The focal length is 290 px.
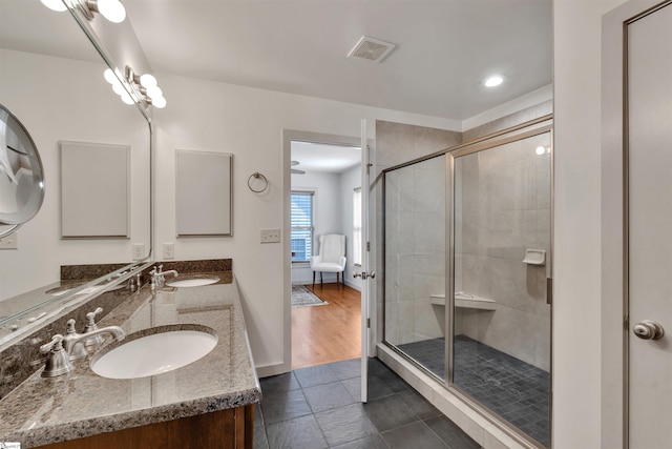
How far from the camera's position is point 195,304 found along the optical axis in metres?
1.43

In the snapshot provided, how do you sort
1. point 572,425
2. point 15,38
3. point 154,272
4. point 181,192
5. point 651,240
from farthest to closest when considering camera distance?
point 181,192 > point 154,272 > point 572,425 > point 651,240 > point 15,38

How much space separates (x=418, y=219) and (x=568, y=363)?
5.75 ft

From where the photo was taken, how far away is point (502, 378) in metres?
2.22

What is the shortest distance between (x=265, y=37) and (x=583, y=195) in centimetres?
184

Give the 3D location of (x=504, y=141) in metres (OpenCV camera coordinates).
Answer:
(1.13, -0.56, 1.95)

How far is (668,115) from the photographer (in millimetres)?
898

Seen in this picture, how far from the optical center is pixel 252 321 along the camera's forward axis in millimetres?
2432

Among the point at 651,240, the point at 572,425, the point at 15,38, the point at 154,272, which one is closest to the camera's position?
the point at 15,38

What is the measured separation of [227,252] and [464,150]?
6.69ft

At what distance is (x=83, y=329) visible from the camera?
1071mm

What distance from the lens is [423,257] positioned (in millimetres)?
2746

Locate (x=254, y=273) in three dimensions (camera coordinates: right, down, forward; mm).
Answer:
(-681, 413, 2430)

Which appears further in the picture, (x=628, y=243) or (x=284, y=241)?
(x=284, y=241)

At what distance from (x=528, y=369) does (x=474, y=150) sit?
1787mm

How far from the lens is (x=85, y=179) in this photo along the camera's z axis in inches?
45.8

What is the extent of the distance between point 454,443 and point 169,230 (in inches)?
92.6

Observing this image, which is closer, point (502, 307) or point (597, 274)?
point (597, 274)

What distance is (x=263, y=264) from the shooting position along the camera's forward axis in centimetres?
246

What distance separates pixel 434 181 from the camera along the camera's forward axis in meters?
2.60

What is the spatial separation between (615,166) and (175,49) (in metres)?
2.39

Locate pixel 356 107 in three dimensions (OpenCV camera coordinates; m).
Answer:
(0.20, -1.11, 2.78)
